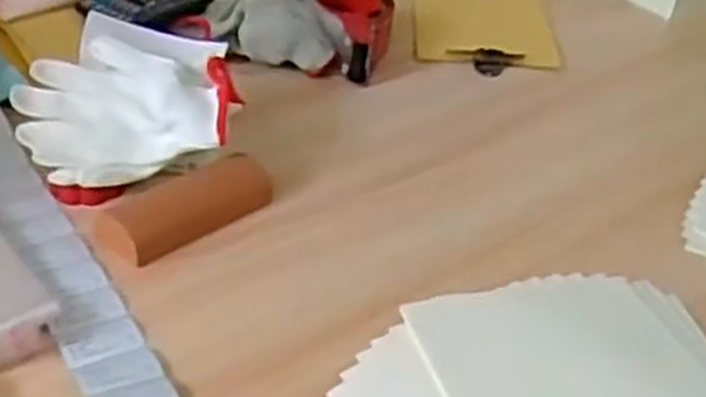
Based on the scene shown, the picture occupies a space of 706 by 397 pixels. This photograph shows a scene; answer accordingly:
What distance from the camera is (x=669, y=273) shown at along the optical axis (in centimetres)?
83.6

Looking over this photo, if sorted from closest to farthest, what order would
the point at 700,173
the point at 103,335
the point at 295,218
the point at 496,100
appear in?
the point at 103,335 → the point at 295,218 → the point at 700,173 → the point at 496,100

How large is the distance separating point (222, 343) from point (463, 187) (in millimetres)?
311

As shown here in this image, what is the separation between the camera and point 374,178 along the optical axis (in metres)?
0.927

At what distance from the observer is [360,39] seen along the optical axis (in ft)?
3.505

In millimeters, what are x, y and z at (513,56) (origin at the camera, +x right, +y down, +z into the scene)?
(192, -168, 1140)

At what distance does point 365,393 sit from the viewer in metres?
0.691

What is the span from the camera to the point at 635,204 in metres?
0.920

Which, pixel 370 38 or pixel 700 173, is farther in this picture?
pixel 370 38

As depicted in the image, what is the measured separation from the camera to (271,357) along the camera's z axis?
2.392 feet

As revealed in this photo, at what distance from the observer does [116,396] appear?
0.672 metres

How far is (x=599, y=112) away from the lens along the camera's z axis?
103.4 cm

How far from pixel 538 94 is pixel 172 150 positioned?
0.431 metres

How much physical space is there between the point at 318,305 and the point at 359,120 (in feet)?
0.945

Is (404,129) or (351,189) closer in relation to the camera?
(351,189)

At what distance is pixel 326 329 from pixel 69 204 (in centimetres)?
26.5

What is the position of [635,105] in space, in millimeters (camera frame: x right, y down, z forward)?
(310, -103, 1043)

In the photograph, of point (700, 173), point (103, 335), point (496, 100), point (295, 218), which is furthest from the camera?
point (496, 100)

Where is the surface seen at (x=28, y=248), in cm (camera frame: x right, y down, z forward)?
(-27.1, 4.2, 81.2)

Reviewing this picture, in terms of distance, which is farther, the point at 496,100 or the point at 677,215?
the point at 496,100

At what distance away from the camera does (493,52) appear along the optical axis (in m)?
1.139

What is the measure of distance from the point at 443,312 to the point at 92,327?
271mm

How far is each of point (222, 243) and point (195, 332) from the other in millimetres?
107
